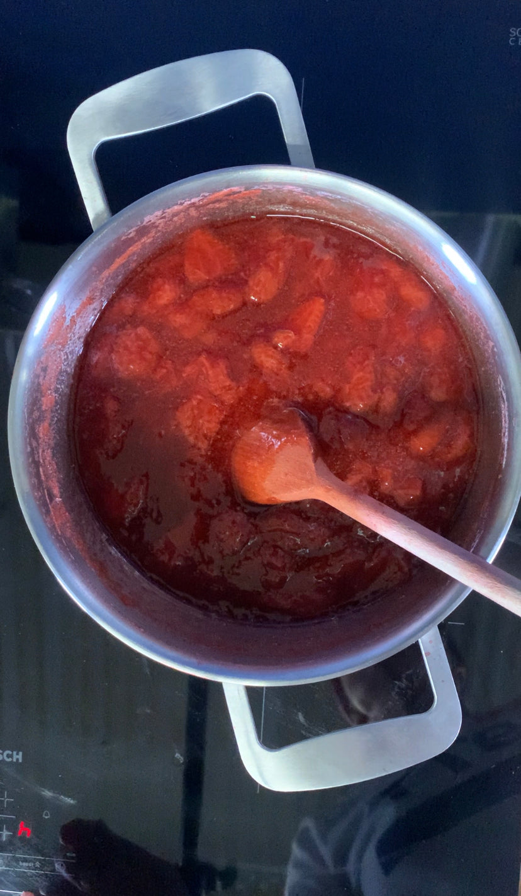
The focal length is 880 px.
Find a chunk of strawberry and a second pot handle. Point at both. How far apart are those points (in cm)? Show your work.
Chunk of strawberry: at (360, 383), depth ≈ 38.8 cm
Second pot handle: at (176, 107), depth ≈ 37.3 cm
Gap in the image plane ≈ 14.1 cm
Depth gap = 38.8 − 37.3 = 1.5 cm
Straight-line distance = √(gap in the image plane² + depth gap²) = √(14.1² + 1.5²) = 14.2 cm
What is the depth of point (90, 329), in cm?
39.6
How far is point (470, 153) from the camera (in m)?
0.42
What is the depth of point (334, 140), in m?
0.42
